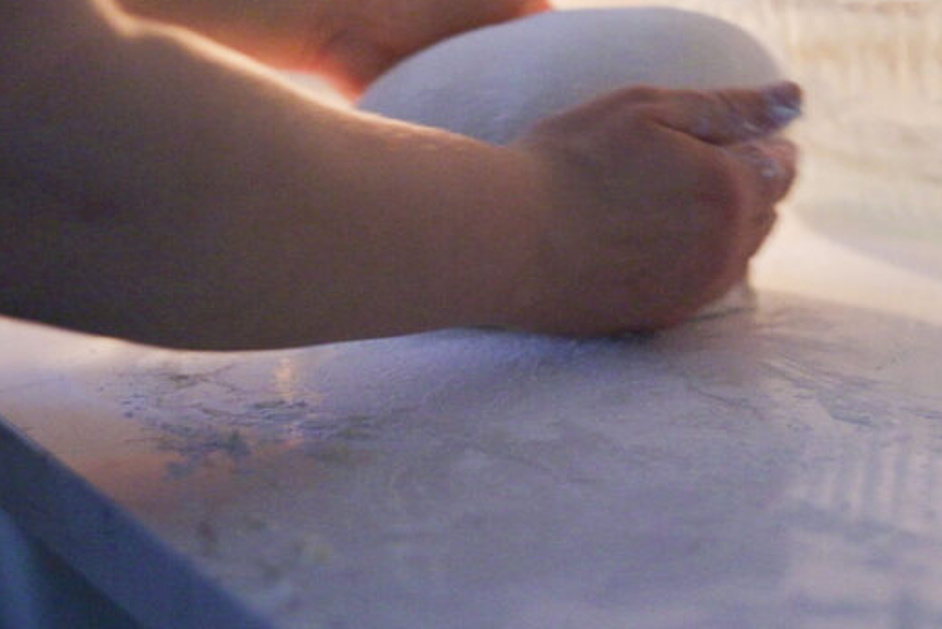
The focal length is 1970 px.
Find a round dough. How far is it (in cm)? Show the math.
Pixel: (562, 66)
Edge pixels: (358, 103), (755, 41)
Size in the image = sqrt((755 - 358)^2 + (103 - 41)^2) = 402 px
Actual size: about 20.0 cm
Distance = focal length * actual size / size in the image = 1970 * 20.0 / 402 = 98.0 cm
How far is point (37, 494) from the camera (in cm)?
81.8
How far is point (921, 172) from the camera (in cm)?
105.9
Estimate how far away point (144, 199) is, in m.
0.740
